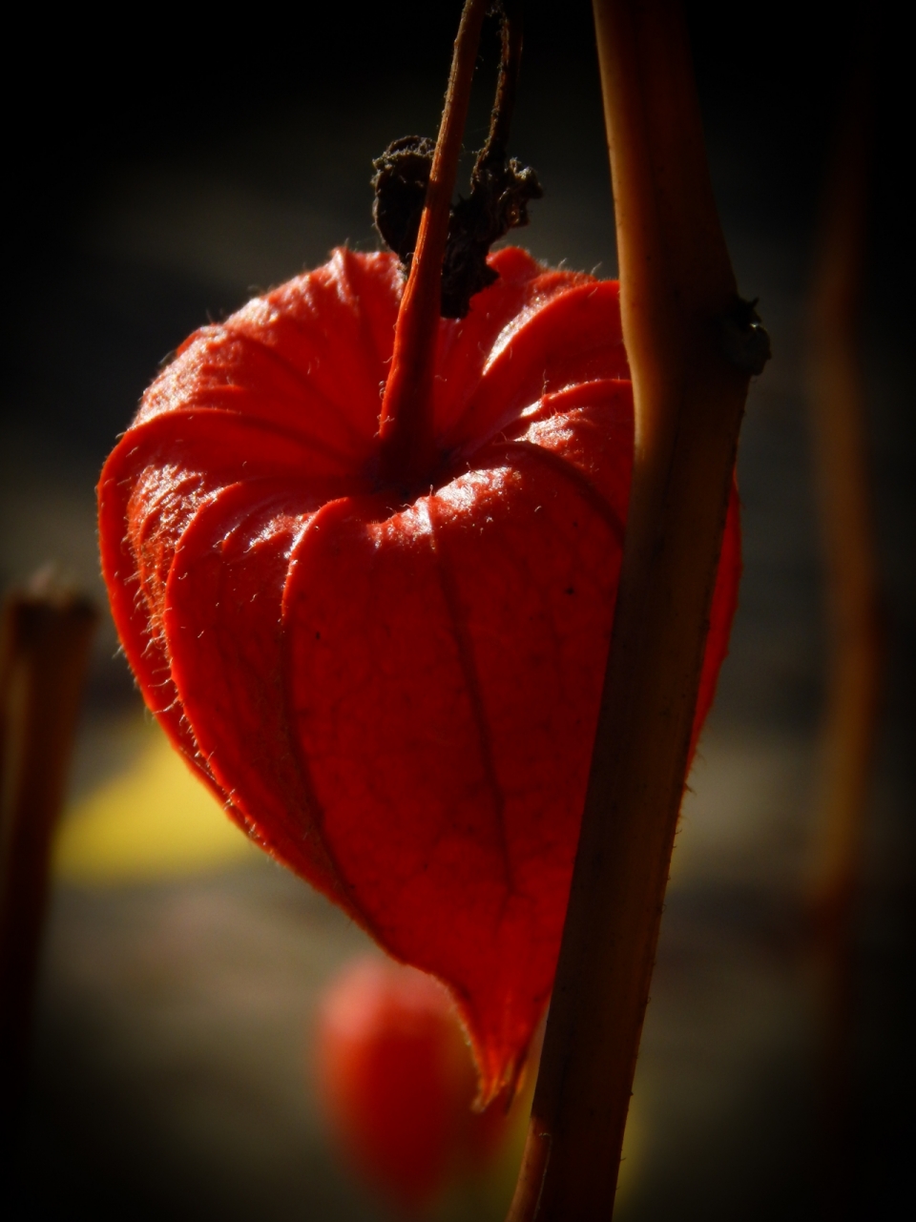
Query: Would the blurred red fruit be farther from the viewpoint than the point at (571, 589)?
A: Yes
B: No
Result: A
Query: Report the depth value at the red physalis husk at (393, 609).
A: 11.0 cm
B: 6.2 cm
Result: A
Query: Where along the depth axis is the point at (408, 468), counting from the camera?
A: 7.7 cm
B: 11.8 cm
Result: B
Query: So how far away from us is the point at (364, 831) in this picture?
A: 3.3 cm
B: 6.1 cm
C: 11.4 cm
Result: C
